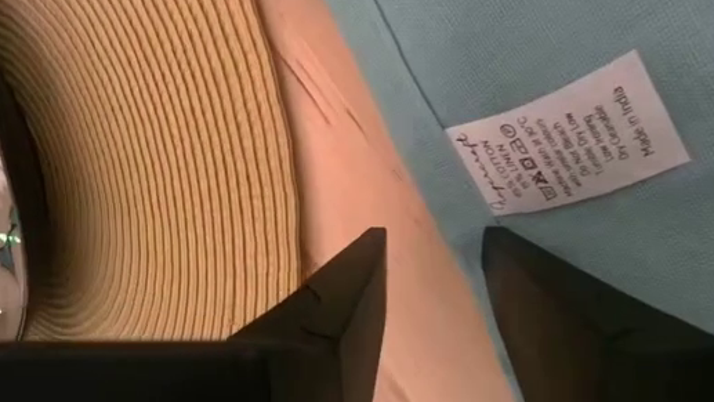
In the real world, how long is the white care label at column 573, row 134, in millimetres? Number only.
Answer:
39
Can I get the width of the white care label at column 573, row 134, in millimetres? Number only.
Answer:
23
